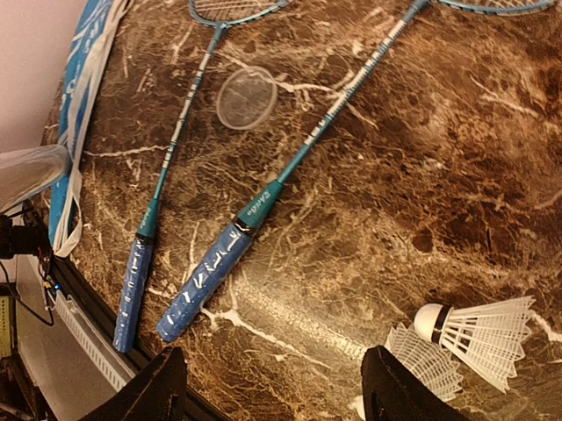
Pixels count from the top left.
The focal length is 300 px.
sideways and vertical correction to aim the gripper at the white shuttlecock at pixel [430, 363]? Answer in inches. Answer: 4.6 inches right, 3.6 inches down
What depth would a depth sensor at the camera report for the white shuttlecock at pixel [430, 363]? Answer in inches. Answer: 7.1 inches
